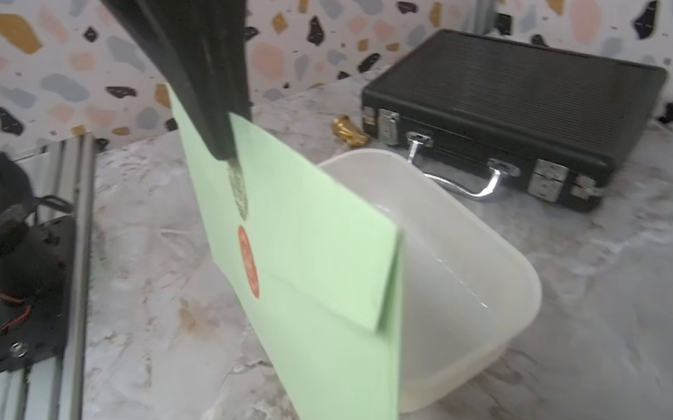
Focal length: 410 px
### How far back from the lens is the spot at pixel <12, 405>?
Approximately 12.9 in

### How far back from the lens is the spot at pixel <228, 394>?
Approximately 12.6 in

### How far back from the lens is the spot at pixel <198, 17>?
Approximately 4.8 in

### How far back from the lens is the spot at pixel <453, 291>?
Approximately 14.7 in

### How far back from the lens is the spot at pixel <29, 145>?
Approximately 25.6 in

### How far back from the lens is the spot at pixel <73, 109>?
Approximately 25.5 in

